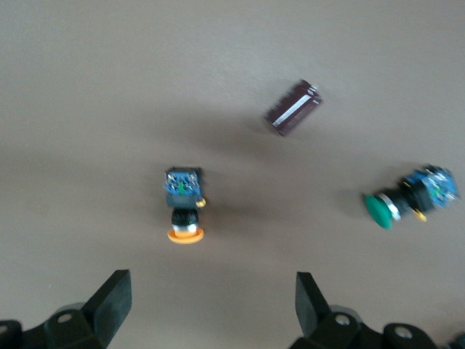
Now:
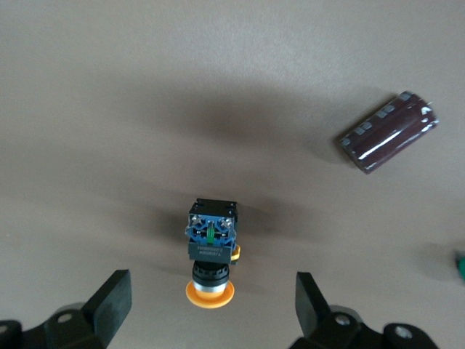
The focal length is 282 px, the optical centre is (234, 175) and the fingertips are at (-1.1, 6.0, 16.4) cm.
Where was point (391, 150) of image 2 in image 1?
[296, 120]
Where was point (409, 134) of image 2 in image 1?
[305, 107]
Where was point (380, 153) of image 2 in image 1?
[288, 122]
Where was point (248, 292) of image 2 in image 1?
[217, 238]
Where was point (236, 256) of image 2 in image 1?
[201, 203]
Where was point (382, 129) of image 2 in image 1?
[287, 105]
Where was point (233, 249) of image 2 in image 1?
[198, 198]
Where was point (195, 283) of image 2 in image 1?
[173, 226]
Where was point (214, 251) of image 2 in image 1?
[184, 199]
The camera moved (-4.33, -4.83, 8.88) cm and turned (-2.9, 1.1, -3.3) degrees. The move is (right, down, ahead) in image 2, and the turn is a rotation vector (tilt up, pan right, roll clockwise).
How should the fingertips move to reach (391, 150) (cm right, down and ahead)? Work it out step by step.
In image 1: (296, 120)
Lens distortion: small
Corrected for the turn = (296, 120) rotated by (2.9, -1.1, 3.3) degrees = (294, 109)
Shift in x = 294 − 391 = -97 px
Pixels from centre = 294 − 234 = 60 px
Depth = (focal length × move right − pixels from centre × move ahead) ÷ shift = (282 × (-4.33) − 60 × 8.88) ÷ (-97) = (-1221.06 − 532.8) ÷ (-97) = -1753.86 ÷ (-97) = 18.1 cm
Right of the camera ≈ 10.3 cm
Down from the camera ≈ -1.6 cm
From the fingertips = (right, down, depth) − fingertips = (10.3, -1.6, 18.1) − (-1.1, 6.0, 16.4) = (11.4, -7.6, 1.7) cm
Between the fingers? no
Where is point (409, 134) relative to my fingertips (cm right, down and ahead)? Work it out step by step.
In image 1: (305, 107)
Lens distortion: small
Corrected for the turn = (305, 107) rotated by (2.9, -1.1, 3.3) degrees = (304, 96)
Shift in x = 304 − 409 = -105 px
Pixels from centre = 304 − 234 = 70 px
Depth = (focal length × move right − pixels from centre × move ahead) ÷ shift = (282 × (-4.33) − 70 × 8.88) ÷ (-105) = (-1221.06 − 621.6) ÷ (-105) = -1842.66 ÷ (-105) = 17.5 cm
Right of the camera ≈ 11.0 cm
Down from the camera ≈ -2.6 cm
From the fingertips = (right, down, depth) − fingertips = (11.0, -2.6, 17.5) − (-1.1, 6.0, 16.4) = (12.1, -8.6, 1.1) cm
Between the fingers? no
